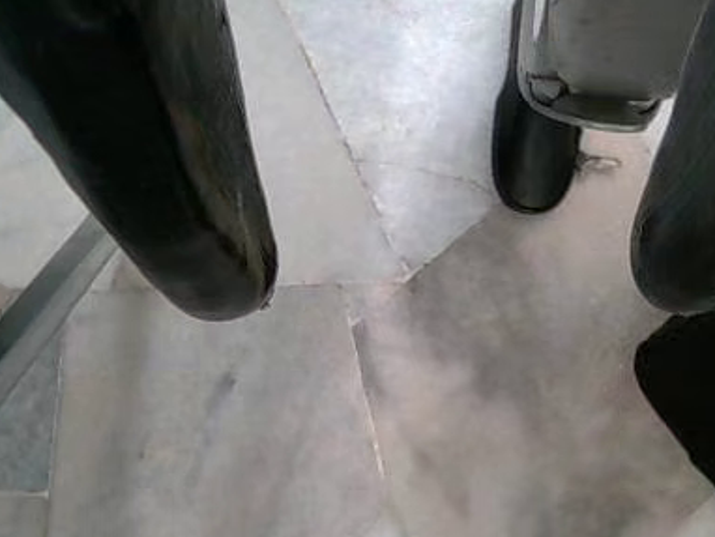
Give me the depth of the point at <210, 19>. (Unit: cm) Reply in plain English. It's 7.5 cm away.
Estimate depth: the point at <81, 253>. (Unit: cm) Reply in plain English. The camera is 38.5 cm from the point at <81, 253>.
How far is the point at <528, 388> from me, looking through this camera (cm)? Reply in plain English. The depth is 54.2 cm.
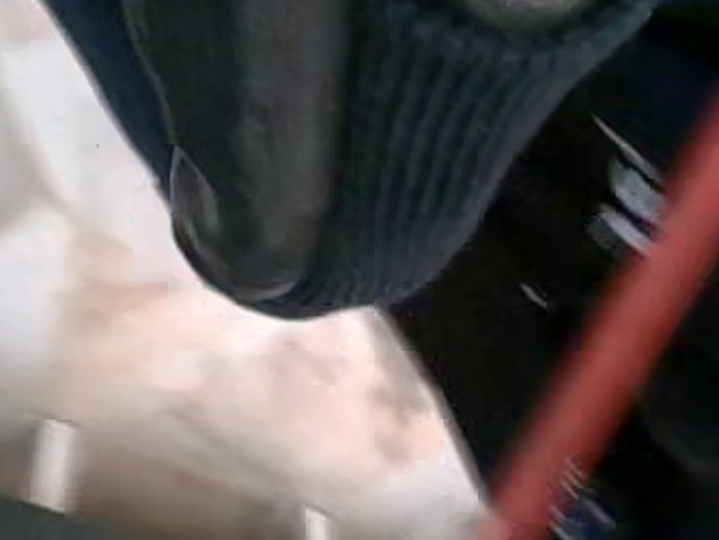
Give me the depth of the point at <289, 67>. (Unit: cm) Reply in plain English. It's 6.6 cm away.
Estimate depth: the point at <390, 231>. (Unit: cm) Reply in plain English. The camera is 6.7 cm from the point at <390, 231>.
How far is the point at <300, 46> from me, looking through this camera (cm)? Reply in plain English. The depth is 6.5 cm.
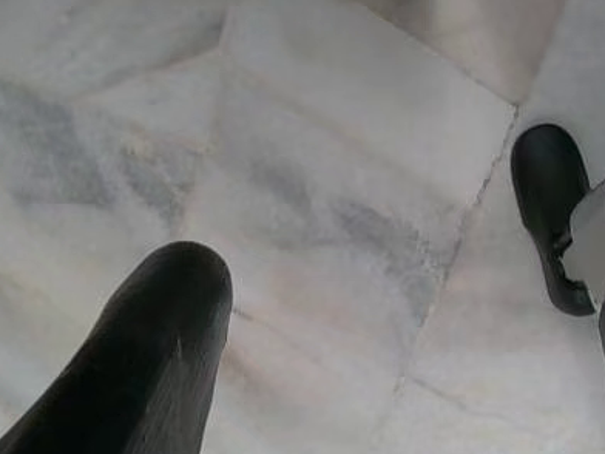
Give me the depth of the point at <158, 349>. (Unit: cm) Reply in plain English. It's 7.2 cm away.
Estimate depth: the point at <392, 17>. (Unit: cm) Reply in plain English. The camera is 54.3 cm from the point at <392, 17>.
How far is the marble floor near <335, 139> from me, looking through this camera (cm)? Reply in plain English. The depth is 56.8 cm.
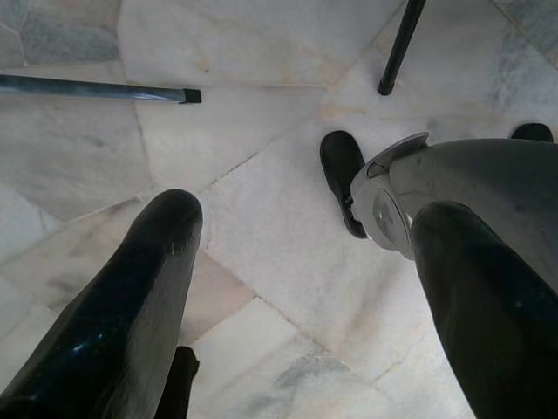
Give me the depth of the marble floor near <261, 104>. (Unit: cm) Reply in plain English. It's 54.4 cm away.
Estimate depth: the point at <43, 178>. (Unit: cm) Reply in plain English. The camera is 55.1 cm from the point at <43, 178>.
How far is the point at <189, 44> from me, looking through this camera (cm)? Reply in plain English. The depth is 52.4 cm.
